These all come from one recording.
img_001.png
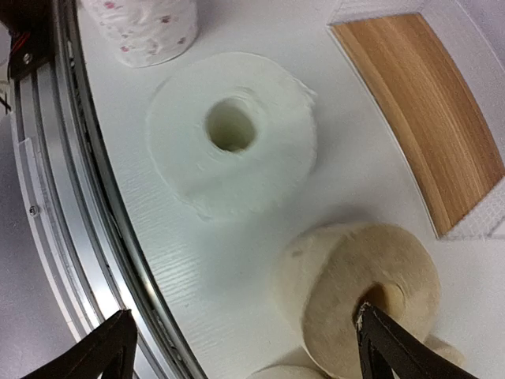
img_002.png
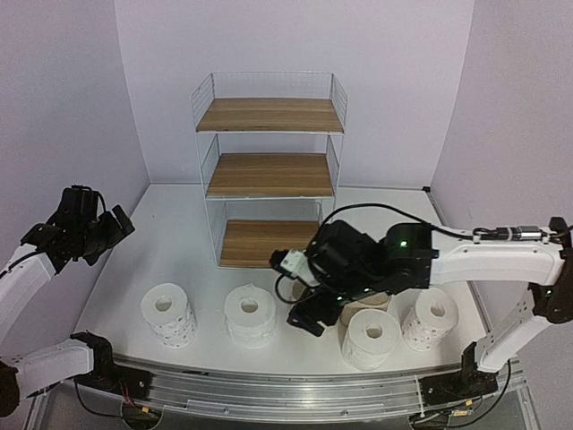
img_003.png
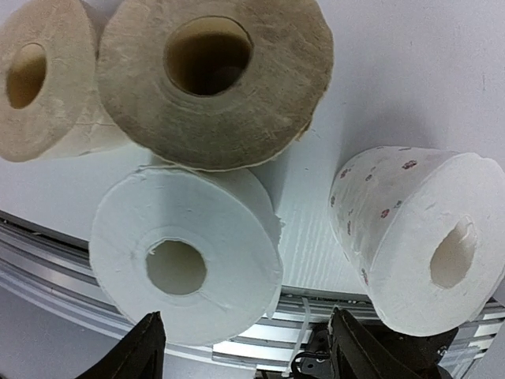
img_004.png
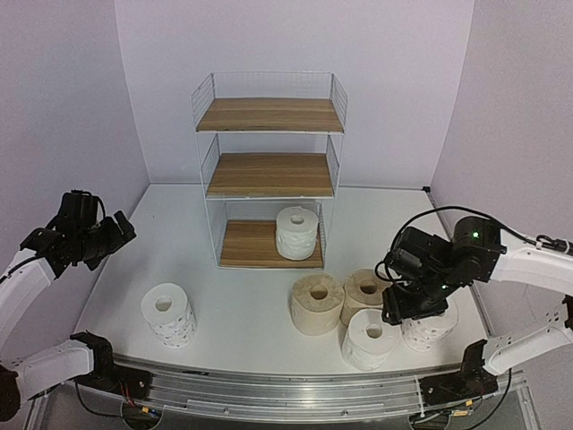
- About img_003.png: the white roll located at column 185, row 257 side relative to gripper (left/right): left
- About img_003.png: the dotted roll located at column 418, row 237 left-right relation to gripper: right
